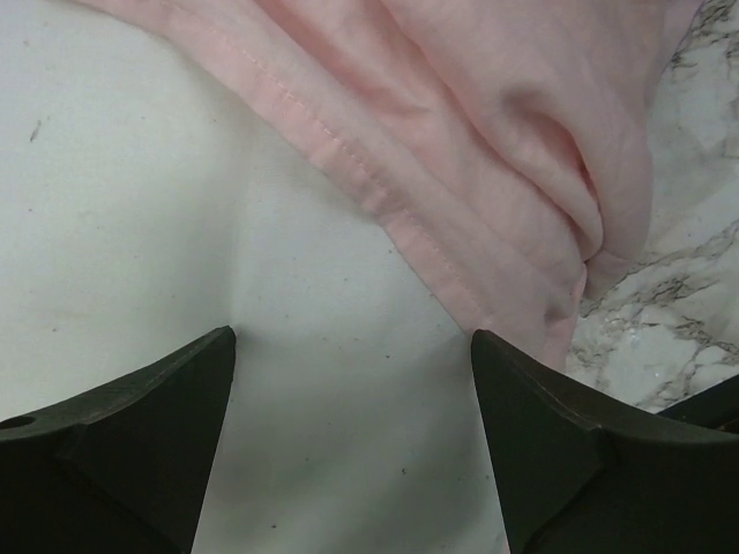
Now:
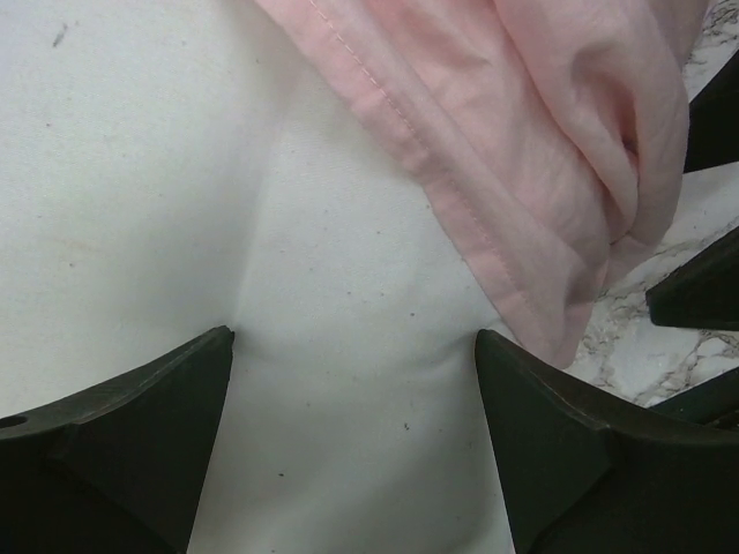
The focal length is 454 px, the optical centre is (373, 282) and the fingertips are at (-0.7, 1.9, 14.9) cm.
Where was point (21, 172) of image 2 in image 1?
[11, 254]
